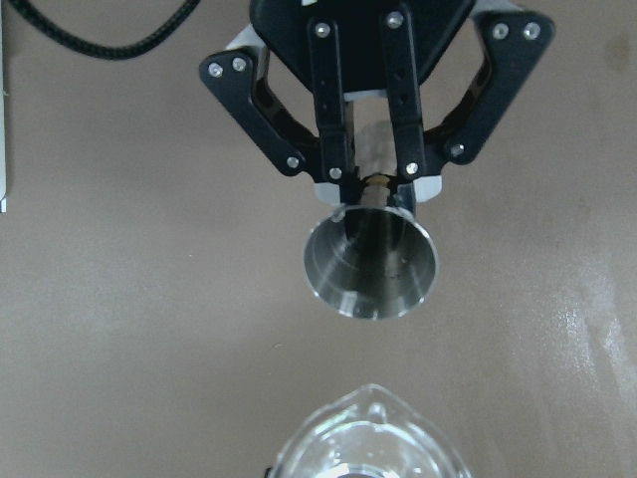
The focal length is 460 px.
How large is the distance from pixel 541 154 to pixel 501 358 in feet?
0.537

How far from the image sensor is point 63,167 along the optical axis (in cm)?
40.5

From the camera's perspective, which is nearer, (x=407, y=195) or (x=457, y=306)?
(x=407, y=195)

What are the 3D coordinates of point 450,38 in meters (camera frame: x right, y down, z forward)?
(0.045, -0.068, 0.157)

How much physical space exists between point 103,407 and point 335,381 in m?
0.221

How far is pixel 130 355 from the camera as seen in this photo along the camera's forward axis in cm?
41.8

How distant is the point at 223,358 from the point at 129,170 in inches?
7.19

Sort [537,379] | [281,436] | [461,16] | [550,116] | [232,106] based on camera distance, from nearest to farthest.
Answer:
[461,16]
[232,106]
[550,116]
[537,379]
[281,436]

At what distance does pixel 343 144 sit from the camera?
180 millimetres

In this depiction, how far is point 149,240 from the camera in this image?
15.82 inches

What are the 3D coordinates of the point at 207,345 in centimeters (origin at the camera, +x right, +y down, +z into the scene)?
(-9.9, 9.5, 40.6)

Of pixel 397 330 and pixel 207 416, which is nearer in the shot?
pixel 397 330

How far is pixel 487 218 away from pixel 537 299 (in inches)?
2.98

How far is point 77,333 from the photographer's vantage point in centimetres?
42.3

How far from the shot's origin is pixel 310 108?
0.369 meters

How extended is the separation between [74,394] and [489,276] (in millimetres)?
389

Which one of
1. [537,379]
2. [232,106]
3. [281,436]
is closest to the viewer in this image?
[232,106]

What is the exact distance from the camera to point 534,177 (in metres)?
0.353

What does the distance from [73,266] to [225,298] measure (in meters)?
0.144

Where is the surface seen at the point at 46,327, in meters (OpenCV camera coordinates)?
(-0.254, 0.083, 0.426)

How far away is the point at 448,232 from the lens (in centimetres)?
36.7

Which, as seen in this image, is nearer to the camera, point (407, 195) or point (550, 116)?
point (407, 195)

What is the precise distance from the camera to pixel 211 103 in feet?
1.245
